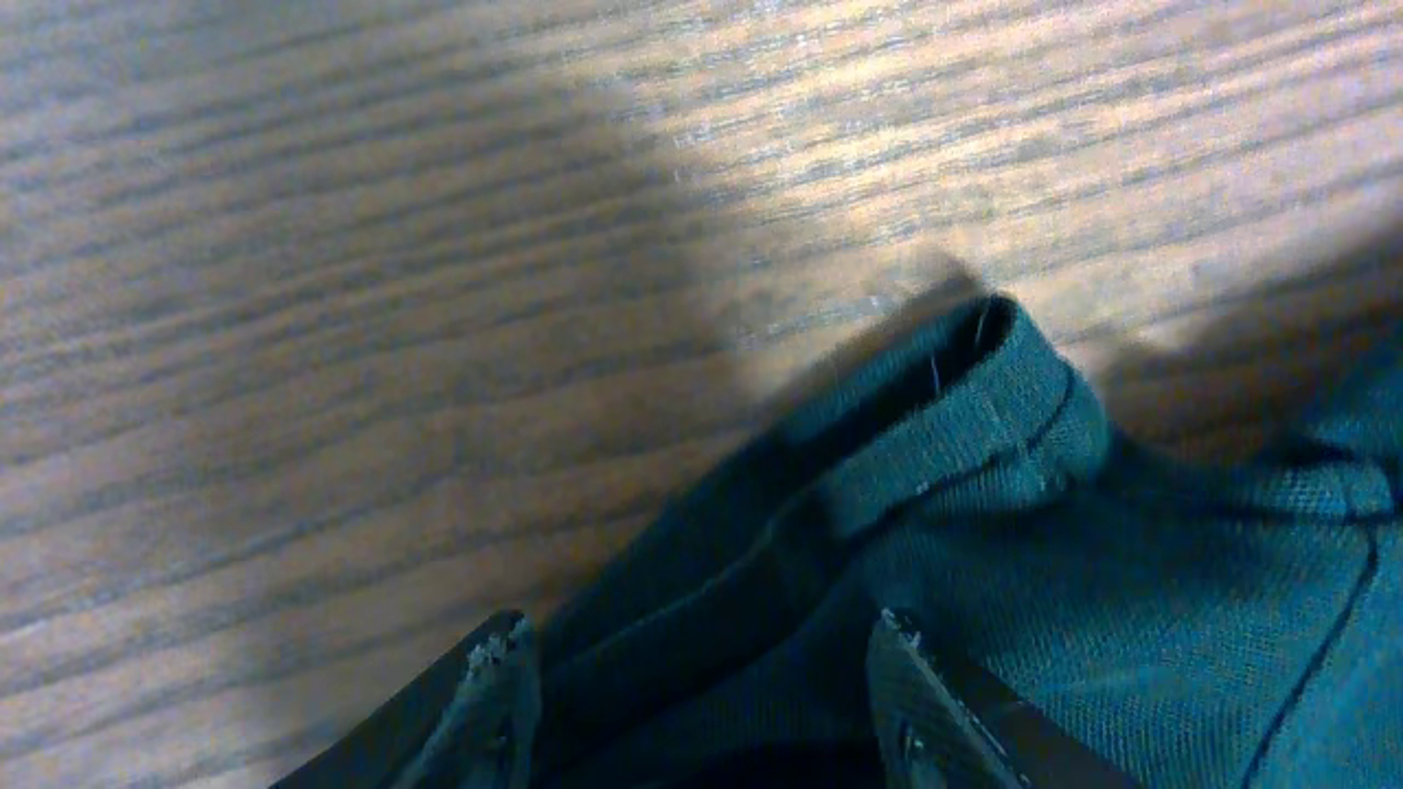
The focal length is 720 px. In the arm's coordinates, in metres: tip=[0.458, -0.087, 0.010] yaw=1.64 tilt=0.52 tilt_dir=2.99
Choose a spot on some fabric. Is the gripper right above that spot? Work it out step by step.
Fabric: pixel (1162, 592)
Where the gripper would land: (691, 624)
Error right in the picture ≈ 0.064 m
Error up in the picture ≈ 0.008 m
Picture right, in the arm's axes = (cos(yaw), sin(yaw)) = (cos(1.64), sin(1.64)) = (-0.069, 0.998)
Picture up, in the arm's axes = (-sin(yaw), cos(yaw)) = (-0.998, -0.069)
Move = error right × picture right + error up × picture up = 0.064 × (-0.069, 0.998) + 0.008 × (-0.998, -0.069) = (-0.012, 0.063) m
Target = tip + move = (0.458, -0.087) + (-0.012, 0.063) = (0.446, -0.024) m
Distance to move = √((-0.012)² + 0.063²) = 0.064 m
Lined up (within 0.02 m)? 0.064 ≥ 0.02, so no
